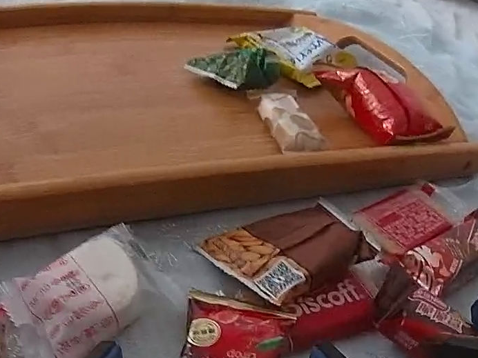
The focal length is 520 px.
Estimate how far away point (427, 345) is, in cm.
17.8
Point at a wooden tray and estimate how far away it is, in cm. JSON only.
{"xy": [59, 117], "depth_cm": 27.6}
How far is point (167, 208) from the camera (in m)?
0.229
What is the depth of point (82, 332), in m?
0.168
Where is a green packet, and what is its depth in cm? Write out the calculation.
Pixel: (236, 67)
Edges: (190, 71), (279, 67)
Apparent span = sqrt((279 - 190)^2 + (71 - 67)^2) = 89 px
Actual span ≈ 6.0 cm
Distance = focal length * actual span / apparent span = 520 * 6.0 / 89 = 35.1 cm
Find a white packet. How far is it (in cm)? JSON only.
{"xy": [75, 304], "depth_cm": 17.0}
